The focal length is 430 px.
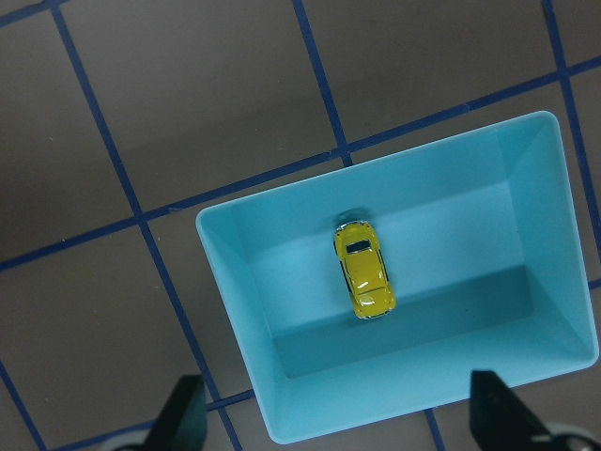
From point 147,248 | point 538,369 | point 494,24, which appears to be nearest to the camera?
point 538,369

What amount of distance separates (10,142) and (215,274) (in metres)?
0.300

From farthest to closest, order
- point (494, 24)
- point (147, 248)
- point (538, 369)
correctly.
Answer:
1. point (147, 248)
2. point (494, 24)
3. point (538, 369)

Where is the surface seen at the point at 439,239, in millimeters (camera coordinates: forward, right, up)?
(482, 147, -18)

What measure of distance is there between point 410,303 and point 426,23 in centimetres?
30.3

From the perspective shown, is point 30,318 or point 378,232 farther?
point 30,318

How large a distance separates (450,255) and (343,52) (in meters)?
0.249

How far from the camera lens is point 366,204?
0.477m

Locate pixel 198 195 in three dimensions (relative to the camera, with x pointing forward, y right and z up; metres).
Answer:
(0.487, -0.121, 0.030)

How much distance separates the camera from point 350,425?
41.4 centimetres

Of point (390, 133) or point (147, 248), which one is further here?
point (147, 248)

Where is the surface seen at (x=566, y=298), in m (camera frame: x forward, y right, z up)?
(0.421, 0.254, -0.074)

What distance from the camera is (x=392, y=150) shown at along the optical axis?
470 mm

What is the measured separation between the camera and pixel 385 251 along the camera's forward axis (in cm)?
48.7

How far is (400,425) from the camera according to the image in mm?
527

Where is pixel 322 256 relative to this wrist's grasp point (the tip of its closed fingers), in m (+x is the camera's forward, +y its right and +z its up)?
(0.330, 0.008, 0.022)

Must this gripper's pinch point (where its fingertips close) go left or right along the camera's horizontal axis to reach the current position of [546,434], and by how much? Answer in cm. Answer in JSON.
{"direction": "right", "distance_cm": 5.1}

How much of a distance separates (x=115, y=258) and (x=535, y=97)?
494 mm

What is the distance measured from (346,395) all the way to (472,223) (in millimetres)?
230

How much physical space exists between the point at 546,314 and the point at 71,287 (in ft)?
1.760

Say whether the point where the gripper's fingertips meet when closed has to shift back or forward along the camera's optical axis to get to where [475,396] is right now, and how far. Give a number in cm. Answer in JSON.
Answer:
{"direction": "back", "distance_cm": 1.9}

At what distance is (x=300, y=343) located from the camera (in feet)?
1.676

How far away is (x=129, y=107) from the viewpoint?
47.2 cm

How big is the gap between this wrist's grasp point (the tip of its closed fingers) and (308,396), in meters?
0.346

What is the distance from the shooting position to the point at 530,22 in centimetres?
44.2

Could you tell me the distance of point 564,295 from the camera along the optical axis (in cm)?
42.2

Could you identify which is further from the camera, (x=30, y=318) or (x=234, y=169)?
(x=30, y=318)
